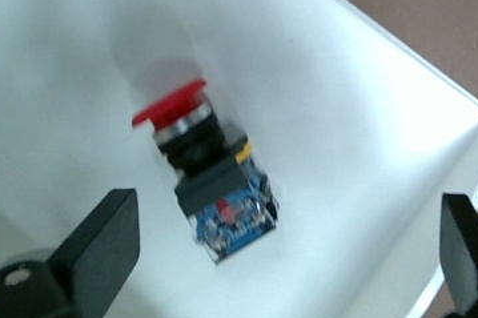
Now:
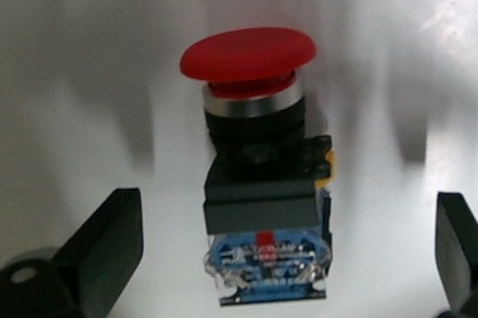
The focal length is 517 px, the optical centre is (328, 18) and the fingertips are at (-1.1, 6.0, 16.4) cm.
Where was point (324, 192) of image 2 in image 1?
[249, 159]
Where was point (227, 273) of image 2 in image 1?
[210, 240]
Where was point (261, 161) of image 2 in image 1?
[198, 158]
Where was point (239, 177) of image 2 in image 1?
[190, 174]
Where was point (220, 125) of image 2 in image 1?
[168, 148]
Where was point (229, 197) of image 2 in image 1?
[190, 189]
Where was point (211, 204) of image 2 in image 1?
[181, 198]
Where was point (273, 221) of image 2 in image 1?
[221, 192]
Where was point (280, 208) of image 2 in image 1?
[221, 182]
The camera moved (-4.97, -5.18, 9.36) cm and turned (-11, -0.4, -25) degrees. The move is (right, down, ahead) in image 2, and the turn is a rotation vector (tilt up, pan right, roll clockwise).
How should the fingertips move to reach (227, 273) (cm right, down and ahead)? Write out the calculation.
Same point in image 1: (210, 240)
Lens distortion: small
With the camera's turn undone = (210, 240) rotated by (11, 0.4, 25) degrees = (162, 68)
Parallax in y = 68 - 273 = -205 px
Pixels from centre = 68 - 18 = 50 px
Depth = (focal length · move down - pixels from centre · move ahead) / parallax = (517 · (-5.18) - 50 · 9.36) / (-205) = (-2678.06 - 468) / (-205) = -3146.06 / (-205) = 15.3 cm
Right of the camera = (x - centre x) · depth / focal length = (227 - 328) · 15.3 / 517 = -3.0 cm
Down from the camera = (y - centre y) · depth / focal length = (273 - 18) · 15.3 / 517 = 7.5 cm
From the fingertips = (right, down, depth) - fingertips = (-3.0, 7.5, 15.3) - (-1.1, 6.0, 16.4) = (-1.9, 1.5, -1.1) cm
Would closing now pinch that exact spot? maybe
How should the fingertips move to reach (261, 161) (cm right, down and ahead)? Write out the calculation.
Same point in image 1: (198, 158)
Lens distortion: small
With the camera's turn undone = (198, 158) rotated by (11, 0.4, 25) degrees = (180, -6)
Parallax in y = -6 - 161 = -167 px
Pixels from centre = -6 - 18 = -24 px
Depth = (focal length · move down - pixels from centre · move ahead) / parallax = (517 · (-5.18) - (-24) · 9.36) / (-167) = (-2678.06 - (-224.64)) / (-167) = -2453.42 / (-167) = 14.7 cm
Right of the camera = (x - centre x) · depth / focal length = (261 - 328) · 14.7 / 517 = -1.9 cm
Down from the camera = (y - centre y) · depth / focal length = (161 - 18) · 14.7 / 517 = 4.1 cm
From the fingertips = (right, down, depth) - fingertips = (-1.9, 4.1, 14.7) - (-1.1, 6.0, 16.4) = (-0.8, -1.9, -1.7) cm
Would closing now pinch that exact spot? no
